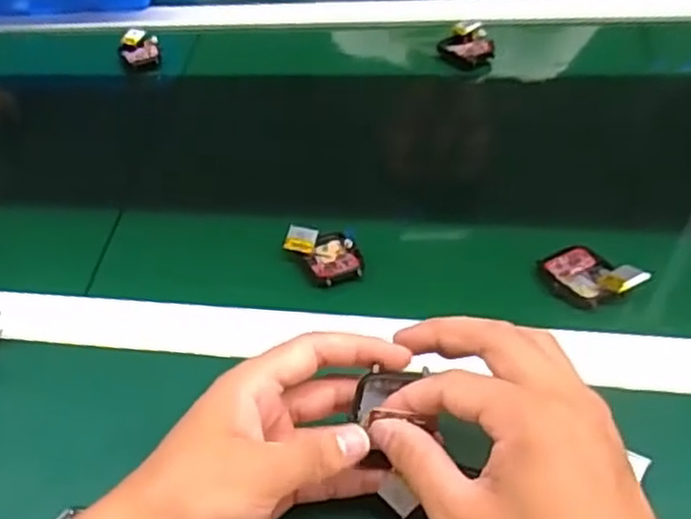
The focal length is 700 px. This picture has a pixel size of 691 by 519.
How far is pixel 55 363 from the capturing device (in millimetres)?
413

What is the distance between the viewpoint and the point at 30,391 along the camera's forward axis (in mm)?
392

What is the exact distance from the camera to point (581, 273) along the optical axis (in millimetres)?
473

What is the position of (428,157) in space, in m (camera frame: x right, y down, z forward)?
(0.104, -0.134, 1.071)

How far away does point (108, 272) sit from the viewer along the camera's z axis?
3.593ft

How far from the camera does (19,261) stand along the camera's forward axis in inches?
42.28

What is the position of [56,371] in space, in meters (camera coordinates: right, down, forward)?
(-0.182, 0.069, 0.409)

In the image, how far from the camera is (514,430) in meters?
0.272

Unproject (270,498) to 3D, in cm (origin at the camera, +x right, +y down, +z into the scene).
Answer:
(-3.1, 9.9, 27.8)

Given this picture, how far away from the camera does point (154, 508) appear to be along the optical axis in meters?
0.264

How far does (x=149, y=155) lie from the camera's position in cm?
103.9

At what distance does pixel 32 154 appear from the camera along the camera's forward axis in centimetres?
131.1
